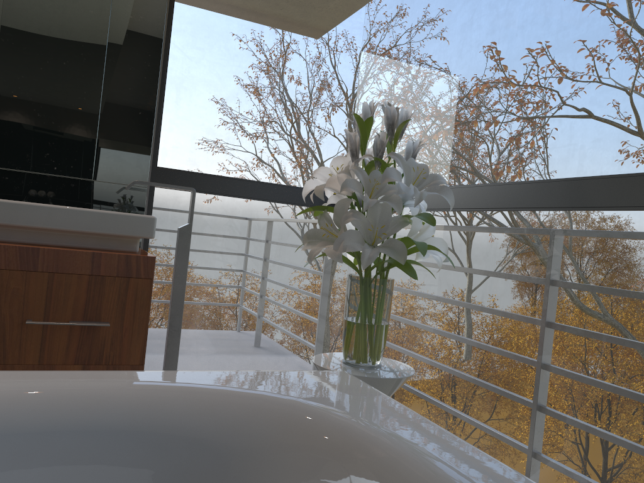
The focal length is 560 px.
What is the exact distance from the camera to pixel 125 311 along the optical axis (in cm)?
201

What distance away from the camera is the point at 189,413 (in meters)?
1.09

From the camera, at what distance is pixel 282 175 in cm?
2510

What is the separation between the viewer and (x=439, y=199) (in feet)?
7.01

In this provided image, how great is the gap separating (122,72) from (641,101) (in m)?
2.75

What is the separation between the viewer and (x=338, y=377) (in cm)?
136

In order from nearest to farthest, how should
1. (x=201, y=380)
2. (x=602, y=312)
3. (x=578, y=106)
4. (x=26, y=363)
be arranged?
(x=201, y=380), (x=26, y=363), (x=578, y=106), (x=602, y=312)

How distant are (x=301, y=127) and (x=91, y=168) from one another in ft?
10.8

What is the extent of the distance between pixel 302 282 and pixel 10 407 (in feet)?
14.6

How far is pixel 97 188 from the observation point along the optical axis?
239cm

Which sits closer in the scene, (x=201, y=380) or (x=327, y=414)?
(x=327, y=414)

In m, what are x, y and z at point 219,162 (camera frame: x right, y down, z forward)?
(-0.93, -0.66, 5.05)

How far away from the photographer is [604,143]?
3.25 meters

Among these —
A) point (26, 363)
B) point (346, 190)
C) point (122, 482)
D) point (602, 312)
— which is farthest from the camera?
point (602, 312)

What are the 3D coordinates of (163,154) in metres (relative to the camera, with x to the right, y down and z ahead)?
(-1.37, -0.70, 4.81)

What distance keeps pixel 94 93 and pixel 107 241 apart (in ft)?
2.30

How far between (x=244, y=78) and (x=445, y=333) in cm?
332

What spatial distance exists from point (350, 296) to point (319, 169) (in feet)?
1.25

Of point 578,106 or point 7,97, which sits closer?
point 7,97

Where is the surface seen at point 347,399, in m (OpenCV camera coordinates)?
(0.05, 0.35, 1.18)

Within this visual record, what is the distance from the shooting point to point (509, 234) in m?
13.1

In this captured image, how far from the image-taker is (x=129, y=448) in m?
1.04

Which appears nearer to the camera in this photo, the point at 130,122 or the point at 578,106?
the point at 130,122
